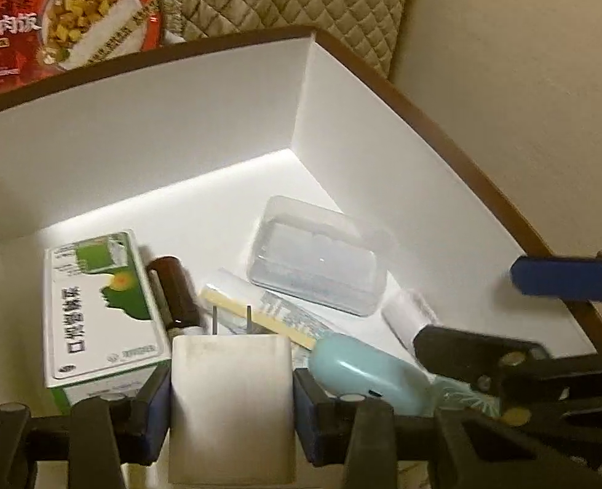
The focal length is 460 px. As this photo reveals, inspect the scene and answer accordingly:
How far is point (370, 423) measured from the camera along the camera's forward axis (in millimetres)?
90

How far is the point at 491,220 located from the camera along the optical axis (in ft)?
0.728

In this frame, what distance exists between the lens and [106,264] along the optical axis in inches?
9.15

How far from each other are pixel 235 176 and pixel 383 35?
1.491 feet

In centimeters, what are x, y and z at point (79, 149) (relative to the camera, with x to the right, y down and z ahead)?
(-13.3, -5.9, 25.1)

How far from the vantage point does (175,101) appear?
0.881 ft

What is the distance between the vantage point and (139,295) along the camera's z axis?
0.696 ft

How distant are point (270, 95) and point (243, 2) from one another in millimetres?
246

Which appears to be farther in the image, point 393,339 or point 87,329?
point 393,339

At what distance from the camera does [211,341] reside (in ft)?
0.463

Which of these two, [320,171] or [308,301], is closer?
[308,301]

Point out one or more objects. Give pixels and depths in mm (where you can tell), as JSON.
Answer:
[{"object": "clear plastic case", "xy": [318, 257]}, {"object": "red instant-rice bowl", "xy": [56, 29], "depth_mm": 327}, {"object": "white plug adapter", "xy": [231, 403], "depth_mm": 131}, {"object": "light-blue hand fan", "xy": [369, 377], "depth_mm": 227}, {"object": "green-and-white carton", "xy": [99, 306], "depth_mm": 203}, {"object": "brown bottle", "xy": [176, 294], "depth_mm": 250}]

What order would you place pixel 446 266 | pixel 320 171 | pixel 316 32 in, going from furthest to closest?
pixel 320 171
pixel 316 32
pixel 446 266

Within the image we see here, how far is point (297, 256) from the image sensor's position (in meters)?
0.311

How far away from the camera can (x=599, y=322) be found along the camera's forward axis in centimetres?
18.3

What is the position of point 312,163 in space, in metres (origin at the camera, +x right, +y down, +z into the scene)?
(0.009, -0.063, 0.355)

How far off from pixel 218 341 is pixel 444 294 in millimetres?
175

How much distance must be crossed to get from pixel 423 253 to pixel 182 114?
0.176 m
